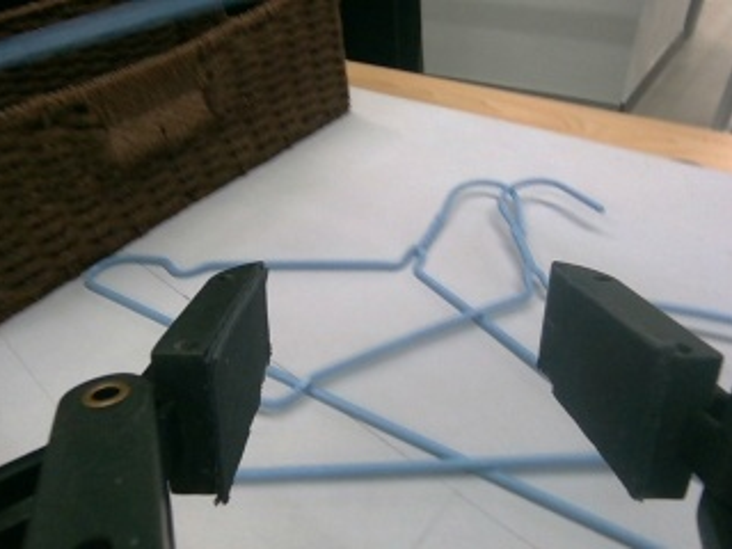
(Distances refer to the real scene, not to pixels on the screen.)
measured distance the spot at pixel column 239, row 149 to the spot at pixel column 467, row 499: 314 millimeters
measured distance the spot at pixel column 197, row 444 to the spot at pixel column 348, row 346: 200 millimeters
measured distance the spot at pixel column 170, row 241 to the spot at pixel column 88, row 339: 93 millimeters
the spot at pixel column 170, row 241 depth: 360 millimeters
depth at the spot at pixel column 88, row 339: 296 millimeters
